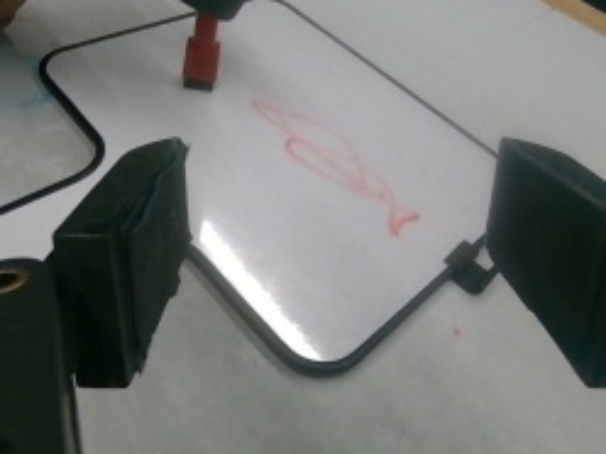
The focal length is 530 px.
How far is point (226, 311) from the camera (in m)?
0.19
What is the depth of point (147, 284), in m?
0.08
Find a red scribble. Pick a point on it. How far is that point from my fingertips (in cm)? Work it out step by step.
Where the fingertips would meet: at (339, 191), depth ~ 11.2 cm
Red scribble: at (328, 154), depth ~ 24.8 cm
Forward = object depth - fingertip depth = 24.8 - 11.2 = 13.6 cm
Right of the fingertips ~ 0.6 cm
Down from the fingertips ~ -0.9 cm
Distance = sqrt(forward**2 + right**2 + down**2) = sqrt(13.6**2 + 0.6**2 + (-0.9)**2) = 13.6 cm
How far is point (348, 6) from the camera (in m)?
0.36
